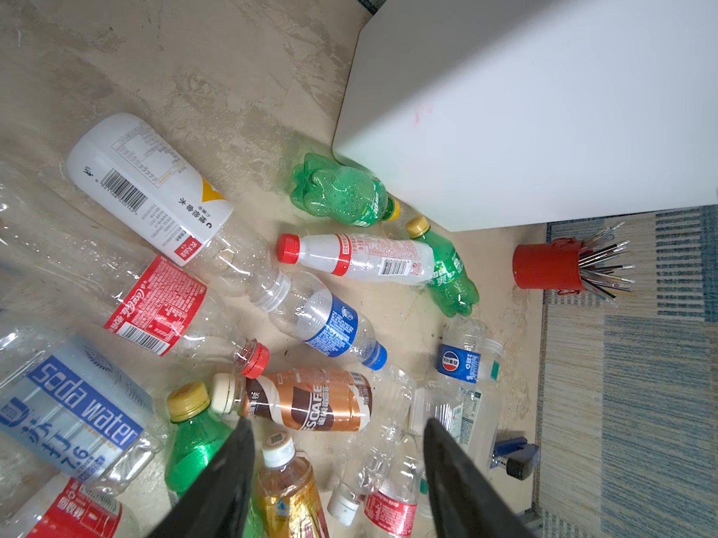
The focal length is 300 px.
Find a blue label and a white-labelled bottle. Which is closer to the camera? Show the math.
Blue label: at (333, 340), depth ≈ 31.0 cm
White-labelled bottle: at (371, 258), depth ≈ 34.6 cm
Compare the depths: 31.0 < 34.6
Closer: blue label
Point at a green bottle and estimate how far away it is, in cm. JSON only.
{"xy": [335, 191], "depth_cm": 31.7}
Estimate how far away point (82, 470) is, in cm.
19.7
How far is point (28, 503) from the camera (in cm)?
20.1
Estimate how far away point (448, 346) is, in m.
0.464
